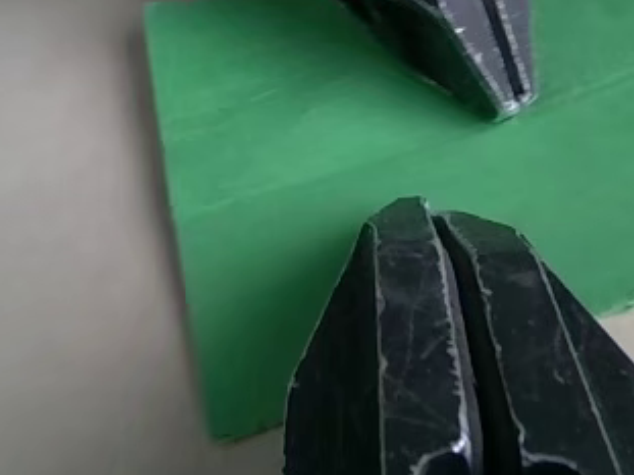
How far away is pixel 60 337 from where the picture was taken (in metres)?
0.11

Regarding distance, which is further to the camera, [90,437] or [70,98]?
[70,98]

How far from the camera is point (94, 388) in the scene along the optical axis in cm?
10.8

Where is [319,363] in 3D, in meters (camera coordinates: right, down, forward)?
(0.000, 0.011, 0.073)

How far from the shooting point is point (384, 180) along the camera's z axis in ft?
0.39

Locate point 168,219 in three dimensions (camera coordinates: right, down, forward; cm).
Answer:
(-2.2, -0.3, 12.1)

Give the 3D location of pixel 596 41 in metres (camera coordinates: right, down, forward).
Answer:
(0.045, -0.031, 0.123)

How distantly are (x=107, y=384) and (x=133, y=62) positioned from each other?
58 mm

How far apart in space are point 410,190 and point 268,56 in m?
0.04

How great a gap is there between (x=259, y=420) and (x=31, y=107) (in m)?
0.07

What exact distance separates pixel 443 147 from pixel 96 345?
0.06 meters

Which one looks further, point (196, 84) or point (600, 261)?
point (196, 84)

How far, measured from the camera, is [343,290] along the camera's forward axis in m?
0.08

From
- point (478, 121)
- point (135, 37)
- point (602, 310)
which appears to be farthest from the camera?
point (135, 37)

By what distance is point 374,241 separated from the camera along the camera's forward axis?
0.08 m

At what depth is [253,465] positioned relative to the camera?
100 millimetres

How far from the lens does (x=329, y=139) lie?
0.12 meters

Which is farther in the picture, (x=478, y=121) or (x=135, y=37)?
(x=135, y=37)

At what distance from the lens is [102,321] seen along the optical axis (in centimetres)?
11.3

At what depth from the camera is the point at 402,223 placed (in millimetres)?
87

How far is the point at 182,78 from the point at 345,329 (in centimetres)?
7.4

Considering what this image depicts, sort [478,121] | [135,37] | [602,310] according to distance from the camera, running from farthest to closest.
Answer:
[135,37]
[478,121]
[602,310]

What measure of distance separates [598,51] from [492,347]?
0.241 ft
